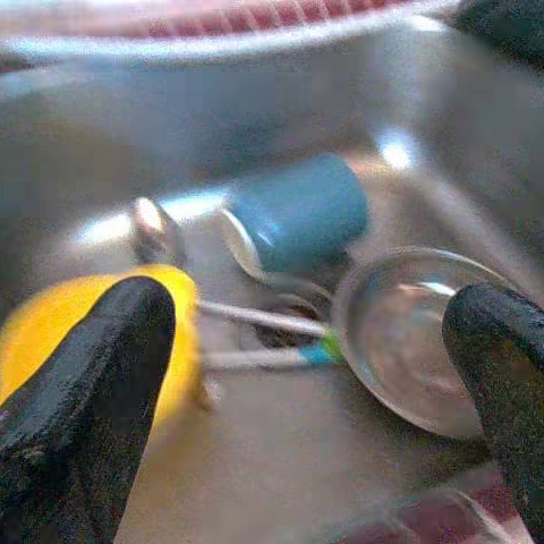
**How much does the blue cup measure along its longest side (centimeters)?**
10.9cm.

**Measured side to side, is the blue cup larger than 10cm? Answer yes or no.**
No.

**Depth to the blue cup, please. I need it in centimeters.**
32.4cm.

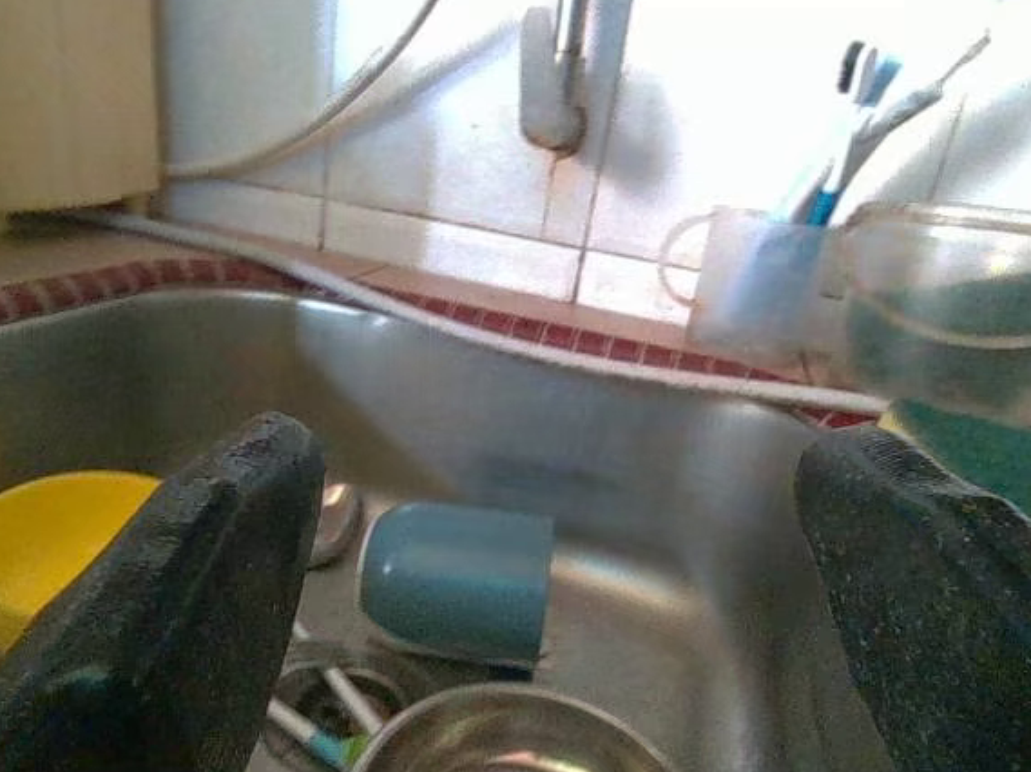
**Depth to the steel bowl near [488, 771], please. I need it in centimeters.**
30.2cm.

